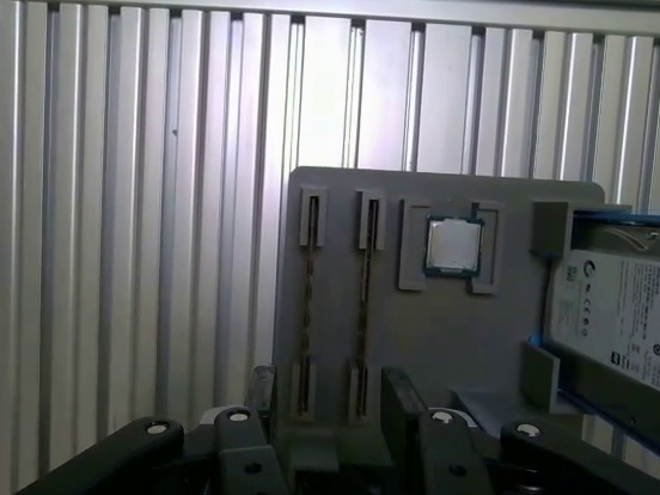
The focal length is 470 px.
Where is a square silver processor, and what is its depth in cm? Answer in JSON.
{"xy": [453, 252], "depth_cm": 29.3}
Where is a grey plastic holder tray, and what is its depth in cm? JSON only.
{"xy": [456, 331], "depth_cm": 30.8}
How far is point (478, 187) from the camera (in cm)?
30.1
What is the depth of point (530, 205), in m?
0.302
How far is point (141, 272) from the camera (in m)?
0.314
